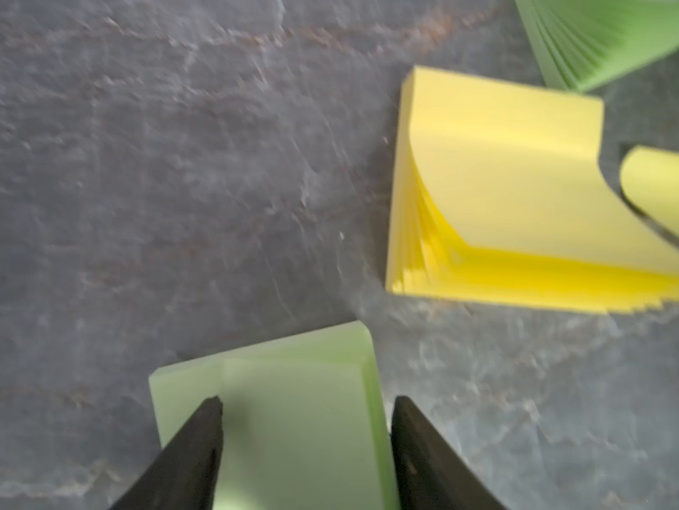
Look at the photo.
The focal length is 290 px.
- In which lateral direction, left or right, does the green page @ (x=595, y=39) sit relative to the gripper?
- Right
- By how much should the gripper move forward to bring its tips level with the green page @ (x=595, y=39)?
- About 58 mm
- For alignment with the green page @ (x=595, y=39), how much vertical motion in the tool frame does the gripper need?
- Up: 105 mm
